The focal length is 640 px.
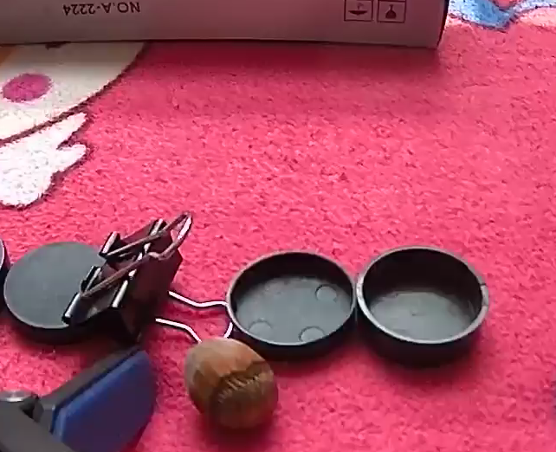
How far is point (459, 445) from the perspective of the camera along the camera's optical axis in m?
0.14

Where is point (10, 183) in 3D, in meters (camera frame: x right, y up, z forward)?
(-0.095, 0.014, 0.215)

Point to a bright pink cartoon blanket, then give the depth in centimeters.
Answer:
(544,171), 20.7 centimeters

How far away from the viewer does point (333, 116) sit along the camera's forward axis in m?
0.24

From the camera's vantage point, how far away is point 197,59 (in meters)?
0.27

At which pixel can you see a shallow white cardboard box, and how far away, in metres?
(164, 8), 0.270 metres

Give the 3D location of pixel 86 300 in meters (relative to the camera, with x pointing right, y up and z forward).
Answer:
(-0.048, -0.019, 0.157)

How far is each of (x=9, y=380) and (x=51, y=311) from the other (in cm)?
2.2

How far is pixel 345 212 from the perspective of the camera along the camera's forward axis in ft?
0.65

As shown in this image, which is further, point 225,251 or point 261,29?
point 261,29

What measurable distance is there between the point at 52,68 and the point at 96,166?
0.259 feet

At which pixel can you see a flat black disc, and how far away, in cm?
(51, 289), 17.2 cm

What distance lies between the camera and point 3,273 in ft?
0.57

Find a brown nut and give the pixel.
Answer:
(229,383)

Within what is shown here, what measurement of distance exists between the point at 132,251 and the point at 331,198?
7.0 centimetres

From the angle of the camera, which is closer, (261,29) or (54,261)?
(54,261)

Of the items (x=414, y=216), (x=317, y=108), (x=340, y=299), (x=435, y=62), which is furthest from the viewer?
(x=435, y=62)

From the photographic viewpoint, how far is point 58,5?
272mm

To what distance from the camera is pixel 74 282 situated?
0.17 metres

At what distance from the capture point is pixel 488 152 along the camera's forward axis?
0.22 meters

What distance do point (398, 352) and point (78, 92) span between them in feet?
0.57
